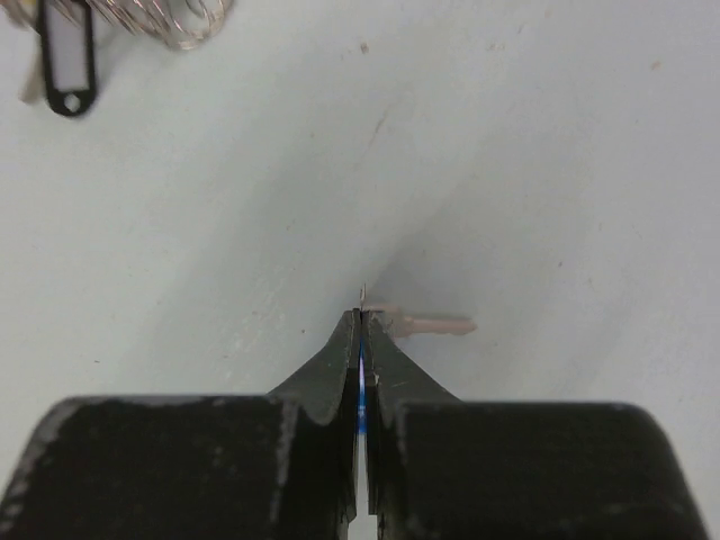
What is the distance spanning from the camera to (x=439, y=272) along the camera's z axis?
0.593 feet

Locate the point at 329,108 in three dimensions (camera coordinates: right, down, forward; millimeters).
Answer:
(-16, -71, 189)

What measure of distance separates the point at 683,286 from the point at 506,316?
0.078m

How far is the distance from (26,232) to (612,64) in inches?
10.35

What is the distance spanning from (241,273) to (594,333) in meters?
0.146

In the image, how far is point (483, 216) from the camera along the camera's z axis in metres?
0.185

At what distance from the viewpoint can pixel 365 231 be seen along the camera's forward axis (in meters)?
0.182

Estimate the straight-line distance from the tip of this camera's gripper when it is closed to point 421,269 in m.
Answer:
0.043

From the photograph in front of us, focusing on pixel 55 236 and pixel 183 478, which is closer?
pixel 183 478

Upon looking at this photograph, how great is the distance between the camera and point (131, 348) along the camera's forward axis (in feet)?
0.559

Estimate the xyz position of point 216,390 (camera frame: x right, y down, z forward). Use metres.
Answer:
(-0.058, 0.046, 0.170)

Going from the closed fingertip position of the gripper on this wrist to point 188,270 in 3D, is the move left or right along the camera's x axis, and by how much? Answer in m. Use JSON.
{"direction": "left", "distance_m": 0.070}

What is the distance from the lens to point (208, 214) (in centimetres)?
18.0

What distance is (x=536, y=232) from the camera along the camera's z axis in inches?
7.29

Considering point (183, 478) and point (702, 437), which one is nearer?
point (183, 478)

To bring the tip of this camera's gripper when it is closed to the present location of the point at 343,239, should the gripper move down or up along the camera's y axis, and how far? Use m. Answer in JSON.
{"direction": "up", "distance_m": 0.031}

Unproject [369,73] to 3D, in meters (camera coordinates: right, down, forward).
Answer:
(0.002, -0.088, 0.193)

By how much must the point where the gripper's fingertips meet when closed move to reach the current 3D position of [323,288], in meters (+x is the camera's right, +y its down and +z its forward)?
(-0.016, -0.011, 0.028)

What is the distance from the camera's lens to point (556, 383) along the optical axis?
0.176 metres

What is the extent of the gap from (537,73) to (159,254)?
18.2cm

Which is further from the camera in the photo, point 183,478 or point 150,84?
point 150,84

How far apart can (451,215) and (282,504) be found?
162mm

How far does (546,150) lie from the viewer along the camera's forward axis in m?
0.191

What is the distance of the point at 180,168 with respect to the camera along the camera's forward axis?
0.597 ft

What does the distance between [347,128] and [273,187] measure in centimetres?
4.0
